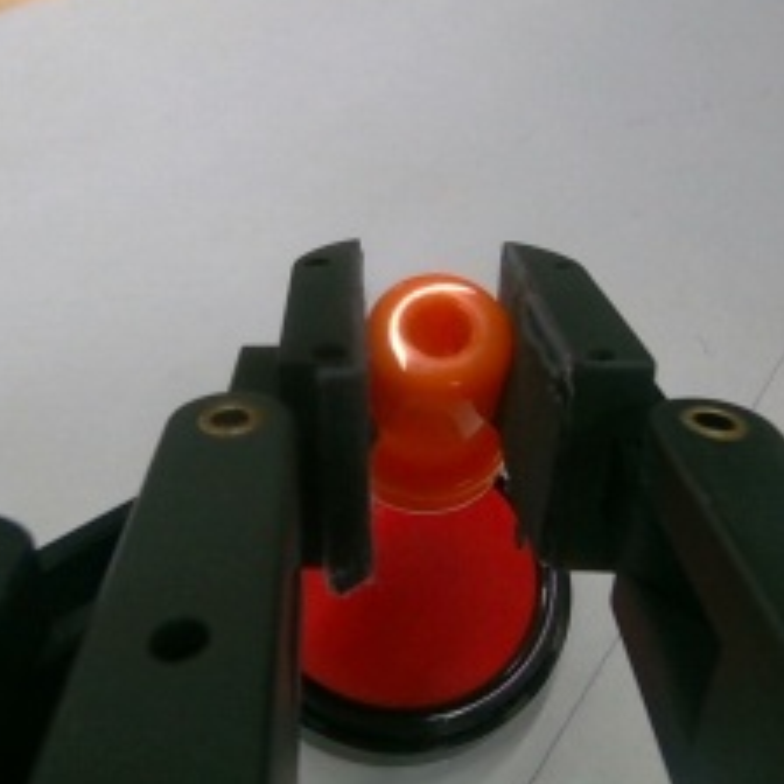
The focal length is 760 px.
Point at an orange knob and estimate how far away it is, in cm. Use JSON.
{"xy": [435, 320], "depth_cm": 9.8}
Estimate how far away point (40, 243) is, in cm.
20.6
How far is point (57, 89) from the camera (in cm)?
25.2
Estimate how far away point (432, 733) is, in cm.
12.6
